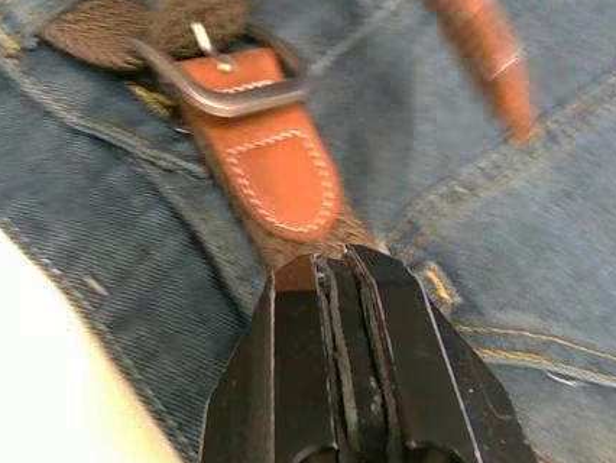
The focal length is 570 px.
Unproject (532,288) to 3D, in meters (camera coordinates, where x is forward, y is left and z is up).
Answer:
(0.147, -0.058, -0.015)

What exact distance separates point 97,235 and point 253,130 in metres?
0.04

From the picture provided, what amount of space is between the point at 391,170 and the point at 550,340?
58 millimetres

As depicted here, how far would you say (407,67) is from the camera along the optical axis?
0.16 m

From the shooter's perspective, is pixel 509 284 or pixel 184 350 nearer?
pixel 184 350

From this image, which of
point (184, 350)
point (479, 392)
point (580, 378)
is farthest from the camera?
point (580, 378)

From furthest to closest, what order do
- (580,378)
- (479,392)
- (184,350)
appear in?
(580,378)
(184,350)
(479,392)

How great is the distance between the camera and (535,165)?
0.16m

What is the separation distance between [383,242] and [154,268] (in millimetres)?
56

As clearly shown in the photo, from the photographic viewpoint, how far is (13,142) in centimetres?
12.3

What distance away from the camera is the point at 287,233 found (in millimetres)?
111

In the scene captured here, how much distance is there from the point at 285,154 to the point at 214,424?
0.07 m

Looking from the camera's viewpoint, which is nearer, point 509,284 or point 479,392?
point 479,392

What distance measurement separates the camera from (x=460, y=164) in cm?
15.5

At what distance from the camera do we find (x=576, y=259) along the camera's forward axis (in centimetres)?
15.3

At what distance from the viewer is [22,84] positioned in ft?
0.41

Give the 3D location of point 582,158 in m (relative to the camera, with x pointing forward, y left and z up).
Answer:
(0.164, -0.079, 0.021)

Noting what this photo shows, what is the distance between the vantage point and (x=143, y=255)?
118mm

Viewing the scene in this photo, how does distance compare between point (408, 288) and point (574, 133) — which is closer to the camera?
point (408, 288)

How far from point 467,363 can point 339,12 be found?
0.12 metres

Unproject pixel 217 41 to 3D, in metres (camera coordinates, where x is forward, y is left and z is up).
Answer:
(0.122, 0.020, 0.041)

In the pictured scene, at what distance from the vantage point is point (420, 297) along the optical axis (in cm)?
7.5

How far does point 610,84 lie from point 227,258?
0.438ft
